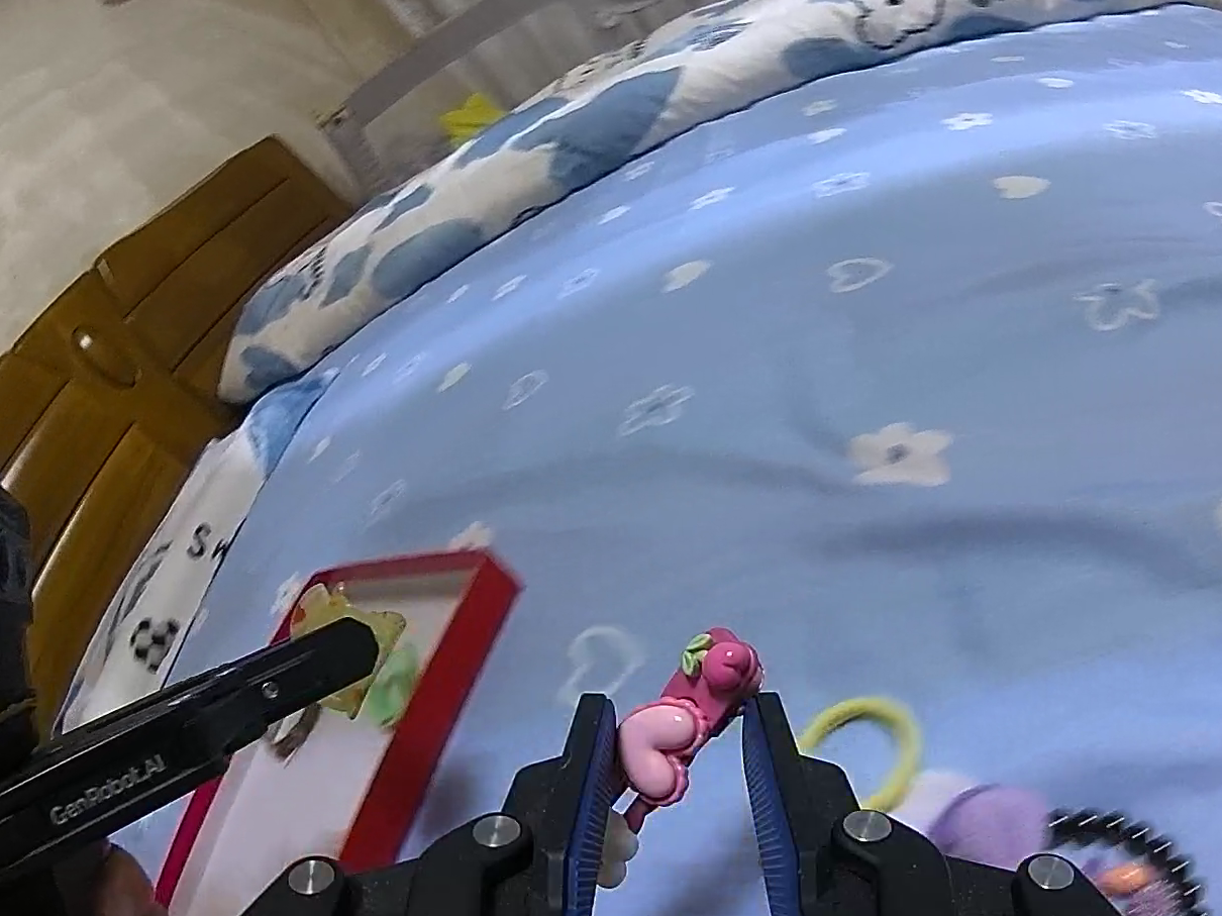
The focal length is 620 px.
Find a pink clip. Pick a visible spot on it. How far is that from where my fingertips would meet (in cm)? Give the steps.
Where the fingertips would meet: pixel (676, 722), depth ≈ 12.9 cm
Pink clip: pixel (657, 740), depth ≈ 11.8 cm
Forward = object depth - fingertip depth = 11.8 - 12.9 = -1.1 cm
Right of the fingertips ≈ -0.4 cm
Down from the fingertips ≈ 0.0 cm
Straight-line distance = sqrt(forward^2 + right^2 + down^2) = sqrt((-1.1)^2 + (-0.4)^2 + 0.0^2) = 1.2 cm
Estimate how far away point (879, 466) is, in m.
0.228
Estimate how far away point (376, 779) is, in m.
0.218
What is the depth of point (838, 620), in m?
0.198
